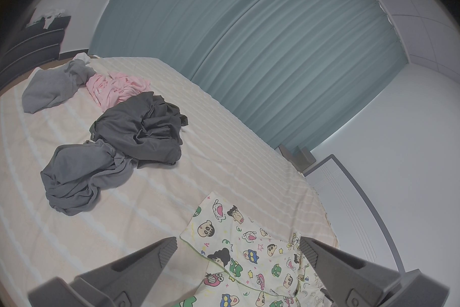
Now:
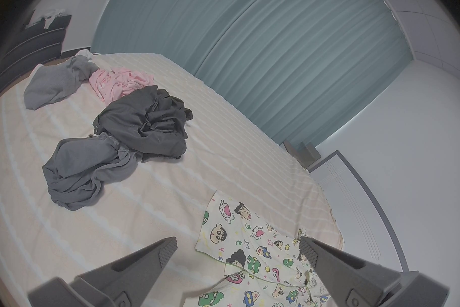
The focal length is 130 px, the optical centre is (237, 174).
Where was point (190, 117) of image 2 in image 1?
[186, 123]
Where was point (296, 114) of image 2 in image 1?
[291, 119]
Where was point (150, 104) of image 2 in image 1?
[146, 111]
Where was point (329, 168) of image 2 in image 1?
[324, 171]
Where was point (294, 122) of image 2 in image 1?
[290, 126]
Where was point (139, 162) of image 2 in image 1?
[134, 169]
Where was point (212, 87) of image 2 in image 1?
[208, 92]
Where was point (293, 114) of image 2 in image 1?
[288, 118]
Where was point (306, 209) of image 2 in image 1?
[301, 213]
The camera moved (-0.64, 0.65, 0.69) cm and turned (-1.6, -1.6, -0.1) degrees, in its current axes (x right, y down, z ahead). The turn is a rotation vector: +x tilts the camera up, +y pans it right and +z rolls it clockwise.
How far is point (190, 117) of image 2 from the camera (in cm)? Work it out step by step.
Match in image 1: (186, 123)
Lens distortion: too large to triangulate
Estimated depth ~ 42.4 cm
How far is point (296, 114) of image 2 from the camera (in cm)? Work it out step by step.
Match in image 1: (291, 119)
Lens distortion: too large to triangulate
Estimated depth ~ 136.0 cm
